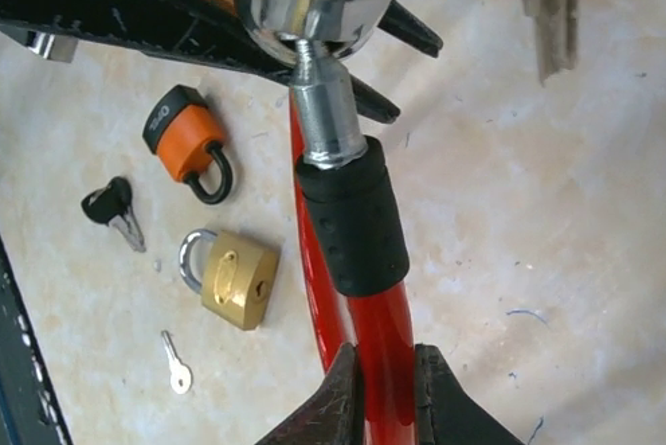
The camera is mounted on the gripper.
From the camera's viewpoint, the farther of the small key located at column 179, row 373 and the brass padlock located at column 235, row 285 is the small key.
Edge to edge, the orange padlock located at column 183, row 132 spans 43 mm.
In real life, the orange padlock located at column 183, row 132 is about 71 mm long.
